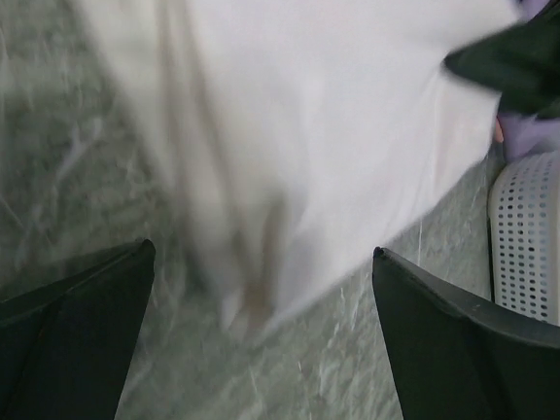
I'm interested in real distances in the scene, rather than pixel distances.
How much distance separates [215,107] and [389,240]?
189 mm

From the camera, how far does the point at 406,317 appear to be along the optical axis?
0.11 meters

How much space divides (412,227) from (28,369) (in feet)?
1.04

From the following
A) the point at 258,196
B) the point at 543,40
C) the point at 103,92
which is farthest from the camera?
the point at 543,40

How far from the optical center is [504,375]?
63mm

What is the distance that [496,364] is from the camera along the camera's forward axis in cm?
6.5

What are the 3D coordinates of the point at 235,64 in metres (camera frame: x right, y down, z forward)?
(-0.021, -0.070, 0.183)

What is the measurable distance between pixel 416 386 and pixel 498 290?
20.76 inches

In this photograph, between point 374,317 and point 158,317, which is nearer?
point 158,317

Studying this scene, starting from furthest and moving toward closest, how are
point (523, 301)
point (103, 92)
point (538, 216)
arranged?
point (523, 301)
point (538, 216)
point (103, 92)

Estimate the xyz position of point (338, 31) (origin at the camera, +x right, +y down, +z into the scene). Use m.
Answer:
(0.035, -0.107, 0.226)

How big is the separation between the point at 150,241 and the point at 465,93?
28.1 cm

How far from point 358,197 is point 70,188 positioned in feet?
0.58

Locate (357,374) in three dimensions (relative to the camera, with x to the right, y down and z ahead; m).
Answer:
(0.057, 0.121, 0.278)

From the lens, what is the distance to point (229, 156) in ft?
0.60

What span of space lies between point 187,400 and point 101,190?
10.0cm

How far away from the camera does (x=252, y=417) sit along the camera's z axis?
0.20 m

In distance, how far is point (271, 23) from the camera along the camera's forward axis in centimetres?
19.6

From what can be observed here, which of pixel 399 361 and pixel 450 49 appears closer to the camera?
pixel 399 361

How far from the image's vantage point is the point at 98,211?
0.14 metres

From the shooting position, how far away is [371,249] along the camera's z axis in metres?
0.28

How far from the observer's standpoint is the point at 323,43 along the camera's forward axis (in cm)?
21.9

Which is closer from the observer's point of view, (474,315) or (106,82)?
(474,315)
